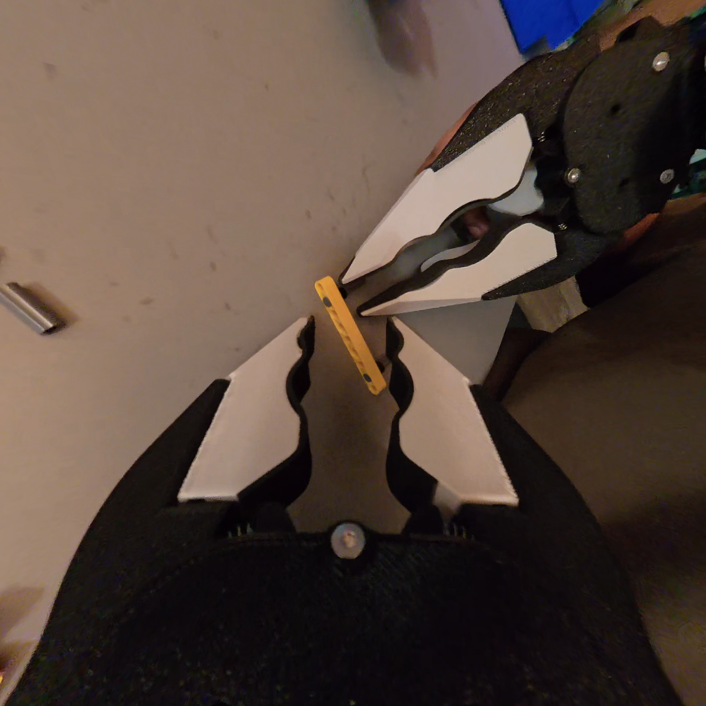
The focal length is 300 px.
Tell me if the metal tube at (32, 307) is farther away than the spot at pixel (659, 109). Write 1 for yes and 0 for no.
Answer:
0
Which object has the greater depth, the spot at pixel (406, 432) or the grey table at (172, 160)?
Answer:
the grey table at (172, 160)
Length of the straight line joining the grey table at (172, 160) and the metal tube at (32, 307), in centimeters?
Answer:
7.7 centimeters
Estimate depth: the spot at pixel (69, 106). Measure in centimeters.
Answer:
10.5 centimeters
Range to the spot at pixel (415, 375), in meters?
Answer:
0.098 meters
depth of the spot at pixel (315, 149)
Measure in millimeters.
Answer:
166 millimeters
